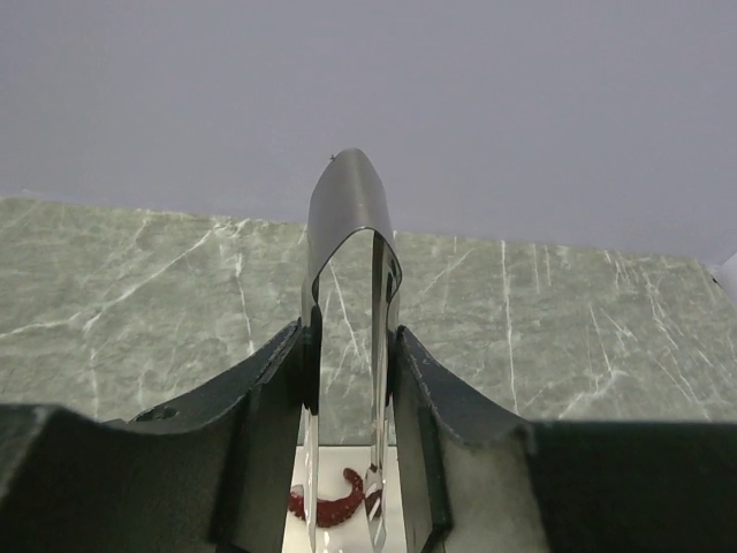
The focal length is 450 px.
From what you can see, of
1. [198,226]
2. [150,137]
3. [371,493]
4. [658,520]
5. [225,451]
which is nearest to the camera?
[658,520]

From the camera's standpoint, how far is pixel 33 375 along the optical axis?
0.357 metres

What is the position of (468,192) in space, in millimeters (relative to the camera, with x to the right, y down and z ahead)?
(120, -103, 537)

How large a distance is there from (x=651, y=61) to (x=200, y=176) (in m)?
0.467

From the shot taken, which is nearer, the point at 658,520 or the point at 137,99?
the point at 658,520

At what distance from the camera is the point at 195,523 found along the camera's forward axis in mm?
61

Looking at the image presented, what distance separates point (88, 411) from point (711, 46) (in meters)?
0.641

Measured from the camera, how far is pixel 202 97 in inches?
16.44

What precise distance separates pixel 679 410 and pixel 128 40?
0.643 meters

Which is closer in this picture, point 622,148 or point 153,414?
point 153,414

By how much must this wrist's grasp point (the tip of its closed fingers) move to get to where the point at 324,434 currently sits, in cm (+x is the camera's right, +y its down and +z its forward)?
(-3.0, 11.3, 22.8)

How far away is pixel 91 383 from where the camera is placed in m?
0.362

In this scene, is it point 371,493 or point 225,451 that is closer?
point 225,451

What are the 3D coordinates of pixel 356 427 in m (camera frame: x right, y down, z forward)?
(-0.009, 0.128, 0.387)

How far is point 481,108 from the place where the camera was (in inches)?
17.90

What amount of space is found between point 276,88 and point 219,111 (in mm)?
61

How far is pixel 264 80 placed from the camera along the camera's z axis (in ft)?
1.351

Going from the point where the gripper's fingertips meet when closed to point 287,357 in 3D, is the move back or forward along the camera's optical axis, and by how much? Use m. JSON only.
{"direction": "back", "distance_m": 0.037}

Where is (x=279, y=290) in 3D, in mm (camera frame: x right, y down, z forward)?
(-90, 12, 464)

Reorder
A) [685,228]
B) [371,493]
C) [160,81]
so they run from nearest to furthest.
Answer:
[371,493] < [160,81] < [685,228]

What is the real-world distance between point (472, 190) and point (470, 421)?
492 millimetres

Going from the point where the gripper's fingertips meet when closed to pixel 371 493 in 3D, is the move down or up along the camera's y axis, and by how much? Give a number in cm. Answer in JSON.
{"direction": "down", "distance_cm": 14.2}

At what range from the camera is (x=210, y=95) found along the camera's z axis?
1.370 feet

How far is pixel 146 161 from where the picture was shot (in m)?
0.461

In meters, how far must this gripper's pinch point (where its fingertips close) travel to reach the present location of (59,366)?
0.332

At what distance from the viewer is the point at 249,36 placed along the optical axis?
1.250 ft

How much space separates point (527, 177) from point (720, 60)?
0.205m
